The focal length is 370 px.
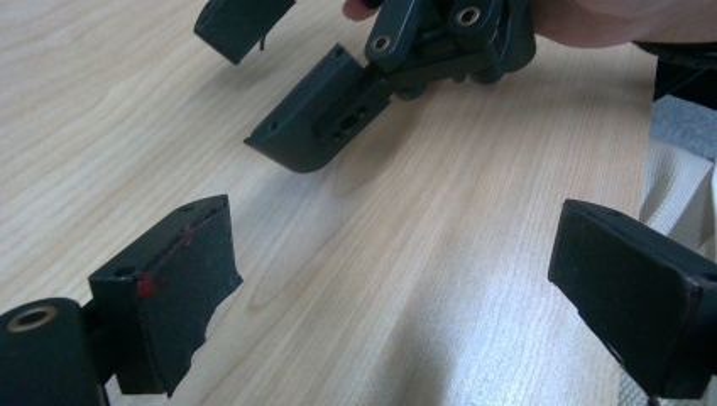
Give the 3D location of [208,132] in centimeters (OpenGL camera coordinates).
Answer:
(-7.2, 3.4, -17.7)

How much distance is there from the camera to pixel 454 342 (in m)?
0.13

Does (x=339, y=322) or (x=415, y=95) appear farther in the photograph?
(x=339, y=322)

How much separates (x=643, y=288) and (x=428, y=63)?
7.0cm

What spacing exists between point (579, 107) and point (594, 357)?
0.480ft

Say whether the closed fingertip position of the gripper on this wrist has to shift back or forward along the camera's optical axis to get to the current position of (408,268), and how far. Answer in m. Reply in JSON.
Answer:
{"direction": "forward", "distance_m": 0.034}

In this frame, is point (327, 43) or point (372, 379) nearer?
point (372, 379)

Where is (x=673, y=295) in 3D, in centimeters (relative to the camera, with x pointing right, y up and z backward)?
(5.3, -1.5, -6.1)

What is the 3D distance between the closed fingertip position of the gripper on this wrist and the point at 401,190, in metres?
0.06

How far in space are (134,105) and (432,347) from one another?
0.18 metres

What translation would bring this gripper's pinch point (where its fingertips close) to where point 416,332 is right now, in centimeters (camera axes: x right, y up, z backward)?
(1.2, -3.9, -2.0)

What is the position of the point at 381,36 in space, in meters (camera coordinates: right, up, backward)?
(0.006, 0.045, -0.098)

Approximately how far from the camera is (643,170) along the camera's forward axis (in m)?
0.19

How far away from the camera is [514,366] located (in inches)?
5.11

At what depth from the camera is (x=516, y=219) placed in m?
0.17

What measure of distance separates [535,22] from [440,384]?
156mm

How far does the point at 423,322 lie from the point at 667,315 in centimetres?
8.2

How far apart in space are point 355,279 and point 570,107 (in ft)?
0.55

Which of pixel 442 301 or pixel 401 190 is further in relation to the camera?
pixel 401 190

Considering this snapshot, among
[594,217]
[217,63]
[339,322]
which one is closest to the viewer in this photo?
[594,217]

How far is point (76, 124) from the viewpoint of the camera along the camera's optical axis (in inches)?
6.76

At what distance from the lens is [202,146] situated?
0.17 m

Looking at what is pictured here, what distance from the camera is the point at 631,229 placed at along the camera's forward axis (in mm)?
75

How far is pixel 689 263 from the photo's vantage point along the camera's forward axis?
63 mm

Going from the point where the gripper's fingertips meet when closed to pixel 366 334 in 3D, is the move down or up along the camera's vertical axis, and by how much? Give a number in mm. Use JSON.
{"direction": "down", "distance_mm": 39}

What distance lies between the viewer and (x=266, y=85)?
0.20 meters

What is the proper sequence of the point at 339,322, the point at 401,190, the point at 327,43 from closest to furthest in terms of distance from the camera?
the point at 339,322 → the point at 401,190 → the point at 327,43
